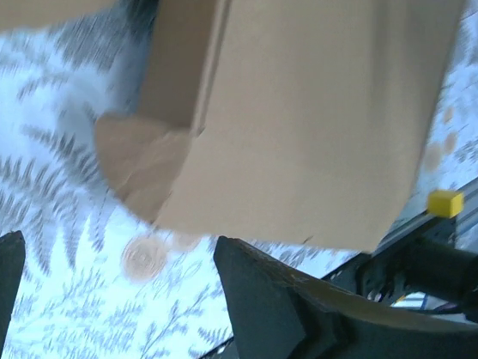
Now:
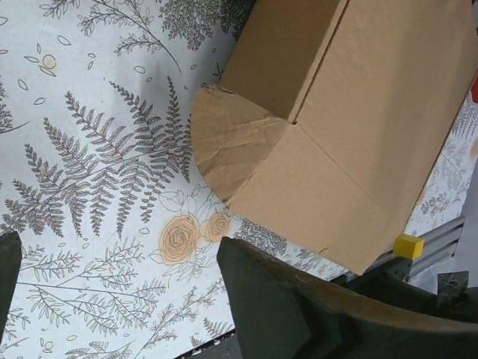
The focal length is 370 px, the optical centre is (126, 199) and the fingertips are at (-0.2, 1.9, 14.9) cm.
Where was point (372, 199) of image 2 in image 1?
[347, 180]
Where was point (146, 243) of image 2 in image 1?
[106, 270]
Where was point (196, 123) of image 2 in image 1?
[101, 153]
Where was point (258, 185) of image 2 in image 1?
[185, 199]
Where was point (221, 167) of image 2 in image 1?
[138, 191]
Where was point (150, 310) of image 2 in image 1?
[130, 333]
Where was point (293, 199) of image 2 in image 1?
[237, 203]
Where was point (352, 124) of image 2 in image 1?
[286, 111]
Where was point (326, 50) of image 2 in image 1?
[218, 48]
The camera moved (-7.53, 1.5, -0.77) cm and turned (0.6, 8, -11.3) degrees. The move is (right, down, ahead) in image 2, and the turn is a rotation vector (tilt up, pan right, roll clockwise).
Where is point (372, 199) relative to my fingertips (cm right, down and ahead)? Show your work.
Same point in image 1: (347, 180)
Lens distortion: small
Corrected for the turn = (347, 180) rotated by (-0.6, -8, 11.3) degrees = (281, 221)
Parallax in x = 281 - 372 = -91 px
Pixels from centre = 281 - 126 = 155 px
Depth = (focal length × move right - pixels from centre × move ahead) / parallax = (370 × (-7.53) - 155 × (-0.77)) / (-91) = (-2786.1 - (-119.35)) / (-91) = -2666.75 / (-91) = 29.3 cm
Right of the camera ≈ 19.8 cm
Down from the camera ≈ 0.0 cm
Offset = (right, down, depth) - fingertips = (19.8, 0.0, 29.3) - (-0.2, 1.9, 14.9) = (20.0, -1.9, 14.4) cm
Between the fingers? no
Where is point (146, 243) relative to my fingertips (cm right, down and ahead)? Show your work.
Same point in image 1: (106, 270)
Lens distortion: small
Corrected for the turn = (106, 270) rotated by (-0.6, -8, 11.3) degrees = (39, 265)
Parallax in x = 39 - 146 = -107 px
Pixels from centre = 39 - 126 = -87 px
Depth = (focal length × move right - pixels from centre × move ahead) / parallax = (370 × (-7.53) - (-87) × (-0.77)) / (-107) = (-2786.1 - 66.99) / (-107) = -2853.09 / (-107) = 26.7 cm
Right of the camera = (x - centre x) × depth / focal length = (146 - 126) × 26.7 / 370 = 1.4 cm
Down from the camera = (y - centre y) × depth / focal length = (243 - 199) × 26.7 / 370 = 3.2 cm
Offset = (right, down, depth) - fingertips = (1.4, 3.2, 26.7) - (-0.2, 1.9, 14.9) = (1.6, 1.3, 11.8) cm
Between the fingers? no
